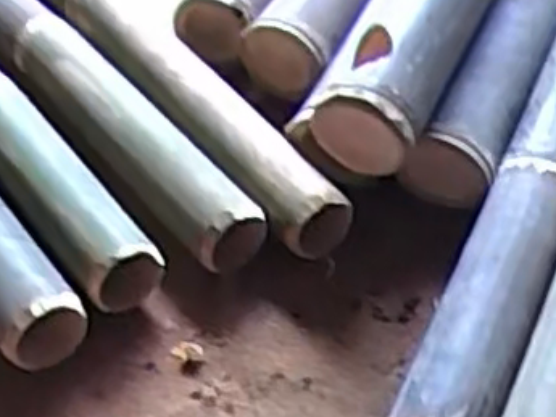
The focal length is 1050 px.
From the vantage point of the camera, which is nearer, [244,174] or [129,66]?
[244,174]

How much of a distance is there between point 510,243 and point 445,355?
3.81 inches

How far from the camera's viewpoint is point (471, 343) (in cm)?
65.7

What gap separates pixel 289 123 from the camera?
0.808 m

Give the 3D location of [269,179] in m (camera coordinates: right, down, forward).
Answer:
(-0.006, -0.021, 0.768)

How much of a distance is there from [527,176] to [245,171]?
0.673 feet

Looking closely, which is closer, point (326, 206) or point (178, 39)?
point (326, 206)

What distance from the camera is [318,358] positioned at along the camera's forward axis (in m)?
0.728

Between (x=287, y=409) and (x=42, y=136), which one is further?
(x=42, y=136)

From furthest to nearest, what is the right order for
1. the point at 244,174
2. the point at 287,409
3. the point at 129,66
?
the point at 129,66 → the point at 244,174 → the point at 287,409

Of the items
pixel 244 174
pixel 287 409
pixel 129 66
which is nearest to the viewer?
pixel 287 409

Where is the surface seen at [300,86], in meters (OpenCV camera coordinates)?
(0.018, -0.099, 0.853)

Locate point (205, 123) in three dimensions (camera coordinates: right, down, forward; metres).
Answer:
(-0.056, -0.067, 0.825)

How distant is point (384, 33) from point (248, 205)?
156mm

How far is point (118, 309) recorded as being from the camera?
737mm

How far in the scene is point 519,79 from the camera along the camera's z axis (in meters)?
0.809

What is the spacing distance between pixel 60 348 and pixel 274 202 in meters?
0.179

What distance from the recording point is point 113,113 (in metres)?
0.838

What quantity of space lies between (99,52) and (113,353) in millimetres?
278

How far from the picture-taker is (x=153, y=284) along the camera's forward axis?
0.741m

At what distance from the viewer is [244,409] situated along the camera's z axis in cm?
70.8

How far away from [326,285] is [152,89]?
23.0 centimetres

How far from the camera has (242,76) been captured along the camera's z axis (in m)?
0.875
